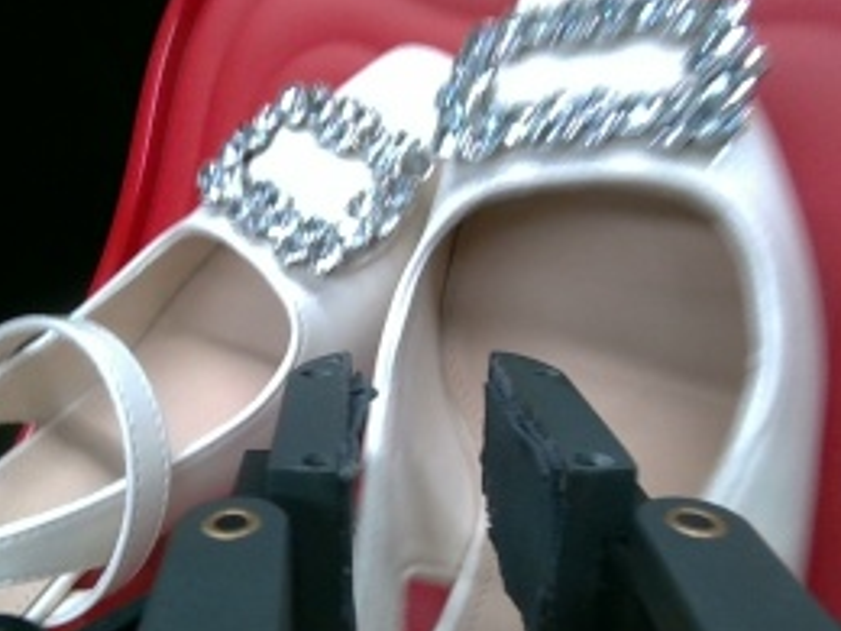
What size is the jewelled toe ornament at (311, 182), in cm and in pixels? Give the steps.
Real span ≈ 4.0 cm
Edges: (267, 240), (370, 106)
Apparent span = √((370 - 267)² + (240 - 106)²) = 169 px
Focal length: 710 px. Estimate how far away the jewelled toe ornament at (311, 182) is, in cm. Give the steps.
Depth = focal length · real span / apparent span = 710 · 4.0 / 169 = 16.8 cm
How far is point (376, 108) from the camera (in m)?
0.165
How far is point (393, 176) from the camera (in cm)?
15.6
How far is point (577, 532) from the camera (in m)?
0.075
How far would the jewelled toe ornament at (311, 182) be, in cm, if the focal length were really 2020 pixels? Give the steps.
Depth = focal length · real span / apparent span = 2020 · 4.0 / 169 = 47.8 cm
